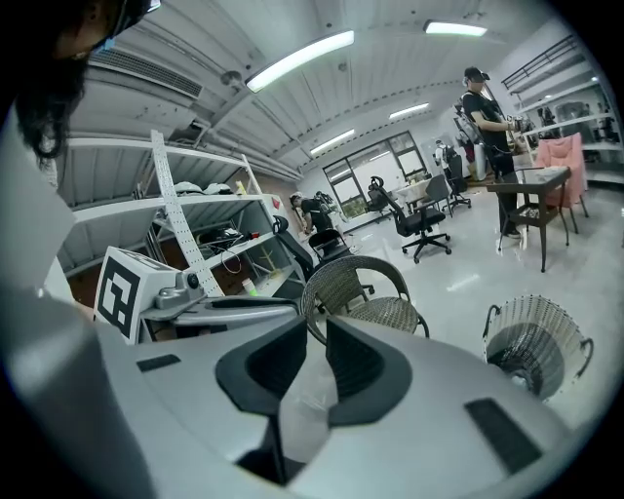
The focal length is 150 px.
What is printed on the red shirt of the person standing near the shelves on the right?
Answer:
That person's shirt is black, not red.
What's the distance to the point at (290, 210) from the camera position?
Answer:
The camera sees the point at (290, 210) at a depth of 3.84 m.
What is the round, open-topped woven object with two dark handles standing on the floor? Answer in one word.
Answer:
Basket
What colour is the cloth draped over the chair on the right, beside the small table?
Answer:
The cloth draped over the chair is pink.
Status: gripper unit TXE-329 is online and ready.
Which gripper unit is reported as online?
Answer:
The unit reported as online is TXE-329.
